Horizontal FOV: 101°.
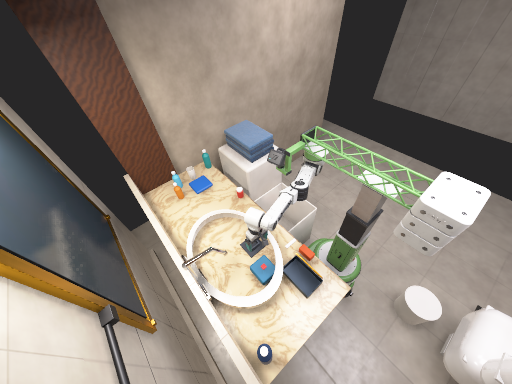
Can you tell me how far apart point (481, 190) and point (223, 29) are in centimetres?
189.9

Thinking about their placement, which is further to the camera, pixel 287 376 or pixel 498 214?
pixel 498 214

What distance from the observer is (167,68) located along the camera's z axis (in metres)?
1.545

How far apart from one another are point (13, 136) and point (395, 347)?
9.333 ft

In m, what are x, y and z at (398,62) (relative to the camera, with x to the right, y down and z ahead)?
(2.693, -2.448, 3.977)

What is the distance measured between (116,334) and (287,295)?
2.816 feet

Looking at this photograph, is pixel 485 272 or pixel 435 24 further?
pixel 435 24

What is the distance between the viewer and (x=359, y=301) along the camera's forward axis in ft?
6.603

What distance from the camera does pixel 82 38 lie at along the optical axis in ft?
3.727

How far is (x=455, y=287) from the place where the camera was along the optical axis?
2.039m

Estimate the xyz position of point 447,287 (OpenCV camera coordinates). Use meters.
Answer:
(1.860, 0.927, 2.043)

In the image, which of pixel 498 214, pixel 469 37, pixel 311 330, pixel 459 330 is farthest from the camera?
pixel 469 37

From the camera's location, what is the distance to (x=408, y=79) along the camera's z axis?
3.993 metres

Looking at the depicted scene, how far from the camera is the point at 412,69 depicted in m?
3.870

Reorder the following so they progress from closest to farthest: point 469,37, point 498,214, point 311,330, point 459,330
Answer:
point 311,330
point 459,330
point 498,214
point 469,37

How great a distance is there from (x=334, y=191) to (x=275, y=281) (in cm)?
205.5

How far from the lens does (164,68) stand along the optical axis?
1532 millimetres

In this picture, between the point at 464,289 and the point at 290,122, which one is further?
the point at 290,122

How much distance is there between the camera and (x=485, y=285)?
2033 millimetres

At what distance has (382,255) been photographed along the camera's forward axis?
2296 mm

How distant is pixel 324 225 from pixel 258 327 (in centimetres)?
169.3

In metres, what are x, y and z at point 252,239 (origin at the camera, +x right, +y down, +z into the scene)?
(-0.016, 0.221, 0.978)

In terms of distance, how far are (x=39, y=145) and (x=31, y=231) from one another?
37.28 inches
